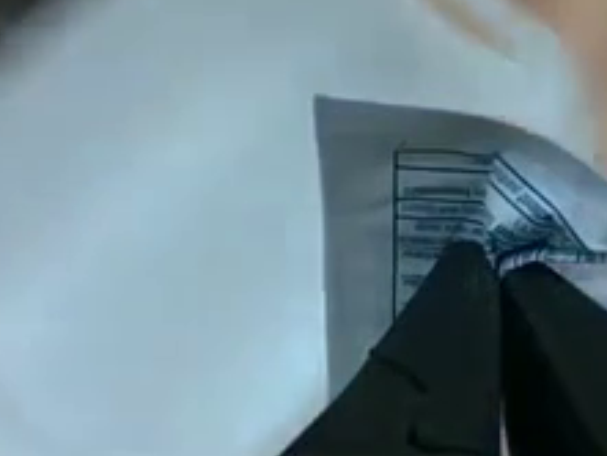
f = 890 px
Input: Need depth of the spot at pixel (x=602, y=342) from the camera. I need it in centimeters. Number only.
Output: 7.9
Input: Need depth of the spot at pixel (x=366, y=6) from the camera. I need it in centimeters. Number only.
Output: 34.4
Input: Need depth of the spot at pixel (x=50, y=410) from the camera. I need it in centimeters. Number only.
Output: 32.3
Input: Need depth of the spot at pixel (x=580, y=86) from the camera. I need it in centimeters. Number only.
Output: 31.9
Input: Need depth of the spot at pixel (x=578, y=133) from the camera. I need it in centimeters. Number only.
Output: 31.5
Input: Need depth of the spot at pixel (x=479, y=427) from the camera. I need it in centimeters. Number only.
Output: 6.5
